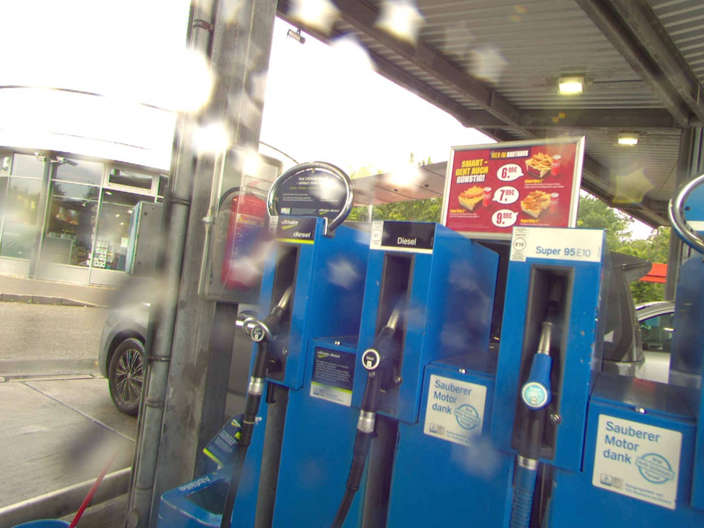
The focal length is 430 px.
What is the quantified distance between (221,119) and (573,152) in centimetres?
155

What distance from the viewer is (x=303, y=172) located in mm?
1502

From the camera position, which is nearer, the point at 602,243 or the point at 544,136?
the point at 602,243

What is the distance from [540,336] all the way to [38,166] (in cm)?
1853

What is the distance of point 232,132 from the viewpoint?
2022mm

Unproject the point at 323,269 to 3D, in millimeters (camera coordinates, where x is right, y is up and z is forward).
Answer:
(-84, -16, 1316)

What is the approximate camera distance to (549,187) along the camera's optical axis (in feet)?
4.01

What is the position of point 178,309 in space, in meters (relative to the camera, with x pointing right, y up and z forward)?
(-1.45, -0.37, 3.72)

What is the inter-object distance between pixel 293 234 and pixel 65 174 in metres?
18.4

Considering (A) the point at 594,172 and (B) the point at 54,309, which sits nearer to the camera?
(A) the point at 594,172

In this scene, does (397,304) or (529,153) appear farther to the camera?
(397,304)

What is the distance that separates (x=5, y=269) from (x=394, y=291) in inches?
626

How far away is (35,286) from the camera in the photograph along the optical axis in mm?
11169

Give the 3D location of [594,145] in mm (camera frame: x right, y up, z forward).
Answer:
(720, 339, 1262)

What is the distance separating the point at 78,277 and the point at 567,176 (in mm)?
15051

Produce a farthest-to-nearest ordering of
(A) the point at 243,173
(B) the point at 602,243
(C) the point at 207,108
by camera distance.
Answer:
(C) the point at 207,108
(A) the point at 243,173
(B) the point at 602,243

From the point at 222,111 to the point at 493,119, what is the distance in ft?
4.19

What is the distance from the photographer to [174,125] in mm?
2210

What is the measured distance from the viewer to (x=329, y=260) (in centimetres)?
134

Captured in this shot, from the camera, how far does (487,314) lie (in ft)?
5.18

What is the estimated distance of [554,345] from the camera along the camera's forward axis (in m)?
2.19

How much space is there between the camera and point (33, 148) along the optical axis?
1321 cm

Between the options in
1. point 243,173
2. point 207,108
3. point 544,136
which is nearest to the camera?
point 544,136
